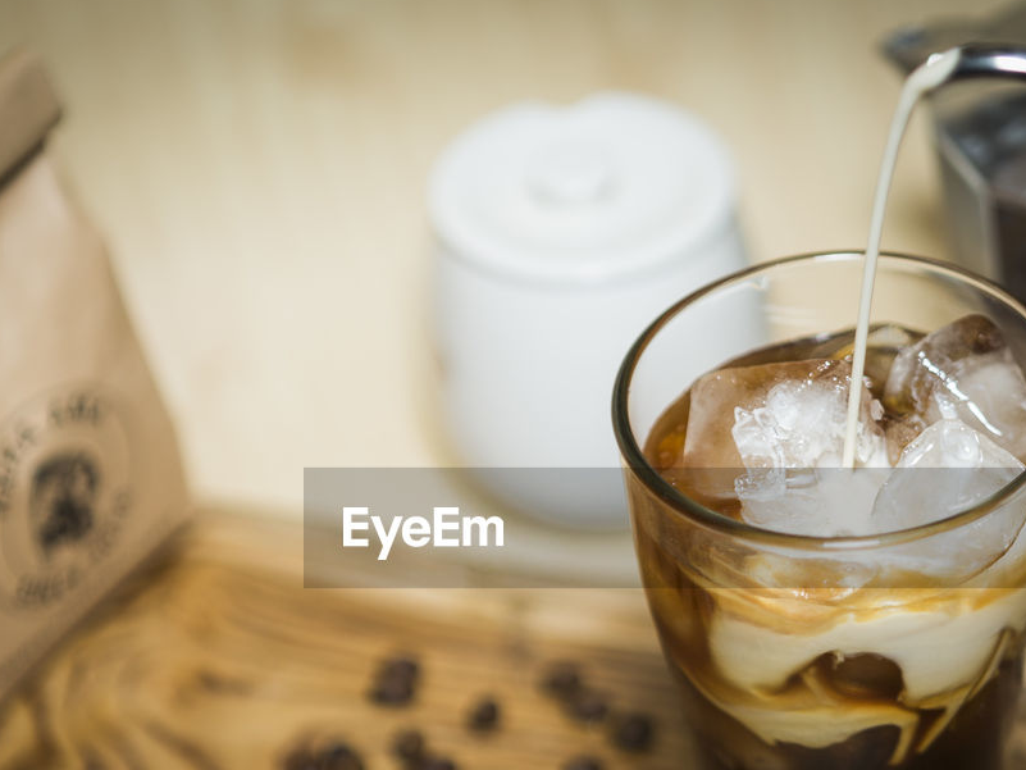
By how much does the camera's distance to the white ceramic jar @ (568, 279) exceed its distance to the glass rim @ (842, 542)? About 16.3 cm.
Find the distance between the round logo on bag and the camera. About 63.3 cm.
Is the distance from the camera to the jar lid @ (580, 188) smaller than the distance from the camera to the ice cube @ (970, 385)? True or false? False.
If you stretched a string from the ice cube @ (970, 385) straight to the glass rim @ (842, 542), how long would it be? About 5.3 cm.
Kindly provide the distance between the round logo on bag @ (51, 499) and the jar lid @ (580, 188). About 15.4 cm.
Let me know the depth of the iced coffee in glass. About 46.6 cm.
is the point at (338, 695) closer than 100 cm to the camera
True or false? True.
